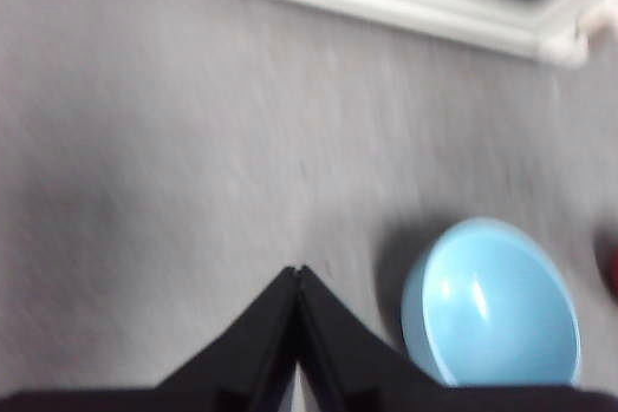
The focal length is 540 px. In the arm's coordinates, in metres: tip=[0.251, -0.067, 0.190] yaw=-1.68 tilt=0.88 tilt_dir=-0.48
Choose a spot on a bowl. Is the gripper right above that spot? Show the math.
Bowl: pixel (490, 305)
Spot straight below the gripper: (155, 365)
Error right in the picture ≈ 0.227 m
Error up in the picture ≈ 0.048 m
Picture right, in the arm's axes = (cos(yaw), sin(yaw)) = (cos(-1.68), sin(-1.68)) = (-0.109, -0.994)
Picture up, in the arm's axes = (-sin(yaw), cos(yaw)) = (0.994, -0.109)
Move = error right × picture right + error up × picture up = 0.227 × (-0.109, -0.994) + 0.048 × (0.994, -0.109) = (0.023, -0.231) m
Goal = tip + move = (0.251, -0.067) + (0.023, -0.231) = (0.274, -0.298) m
Distance to move = √(0.023² + (-0.231)²) = 0.232 m
Lined up (within 0.02 m)? 0.232 ≥ 0.02, so no
